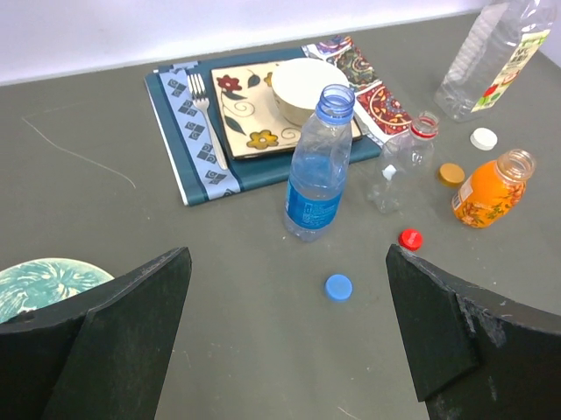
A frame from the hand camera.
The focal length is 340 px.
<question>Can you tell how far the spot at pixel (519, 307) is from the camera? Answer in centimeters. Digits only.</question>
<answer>8.2</answer>
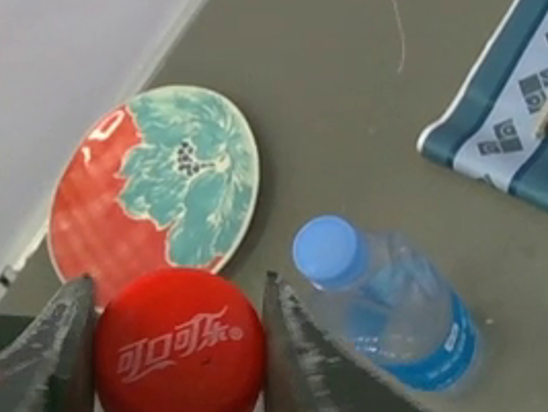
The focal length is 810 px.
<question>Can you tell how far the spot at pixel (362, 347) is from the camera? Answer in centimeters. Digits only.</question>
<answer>45.3</answer>
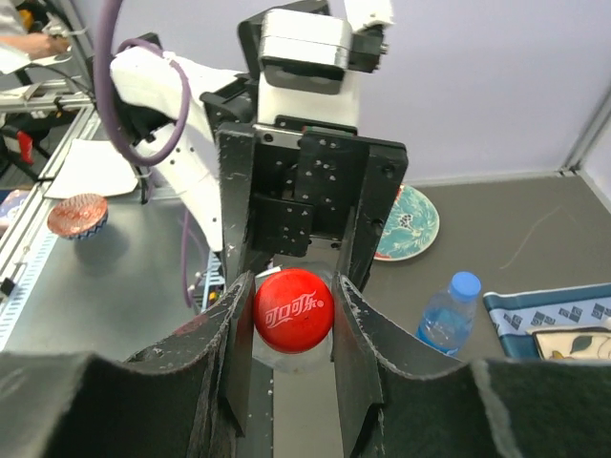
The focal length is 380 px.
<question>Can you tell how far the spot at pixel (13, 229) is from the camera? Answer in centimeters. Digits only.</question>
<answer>82.1</answer>
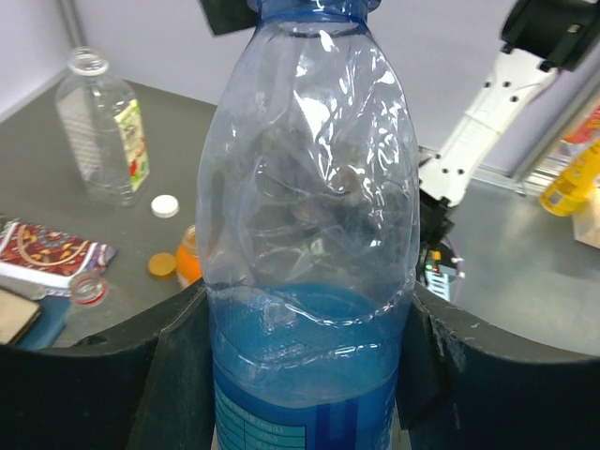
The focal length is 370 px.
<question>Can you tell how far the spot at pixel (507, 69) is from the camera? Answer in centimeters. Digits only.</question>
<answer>41.9</answer>
